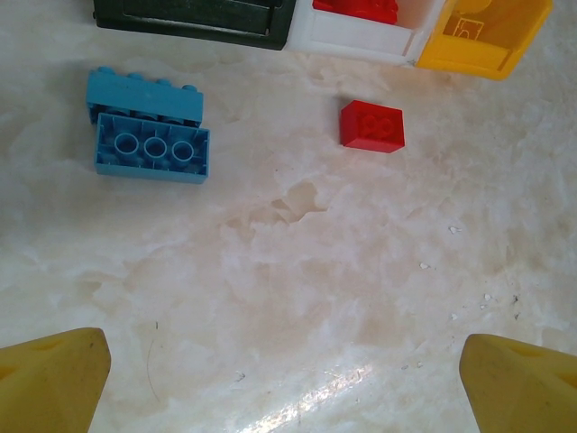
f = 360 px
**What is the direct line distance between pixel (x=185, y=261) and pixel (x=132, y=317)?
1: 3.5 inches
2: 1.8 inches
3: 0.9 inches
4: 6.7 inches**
2: 1.8 inches

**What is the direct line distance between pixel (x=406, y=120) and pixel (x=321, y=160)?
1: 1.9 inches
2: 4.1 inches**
2: 4.1 inches

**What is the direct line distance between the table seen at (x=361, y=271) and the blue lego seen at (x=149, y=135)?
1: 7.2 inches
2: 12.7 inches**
1: 7.2 inches

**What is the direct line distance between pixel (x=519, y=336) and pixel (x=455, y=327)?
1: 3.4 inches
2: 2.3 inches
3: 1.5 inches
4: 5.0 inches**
1: 3.4 inches

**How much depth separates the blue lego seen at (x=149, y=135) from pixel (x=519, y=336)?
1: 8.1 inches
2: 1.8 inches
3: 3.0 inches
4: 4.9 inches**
4: 4.9 inches

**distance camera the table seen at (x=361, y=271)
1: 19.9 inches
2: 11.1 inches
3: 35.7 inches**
2: 11.1 inches

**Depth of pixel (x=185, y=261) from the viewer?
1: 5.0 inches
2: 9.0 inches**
2: 9.0 inches

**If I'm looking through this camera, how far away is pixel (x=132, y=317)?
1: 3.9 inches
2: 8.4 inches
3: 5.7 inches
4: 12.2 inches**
2: 8.4 inches

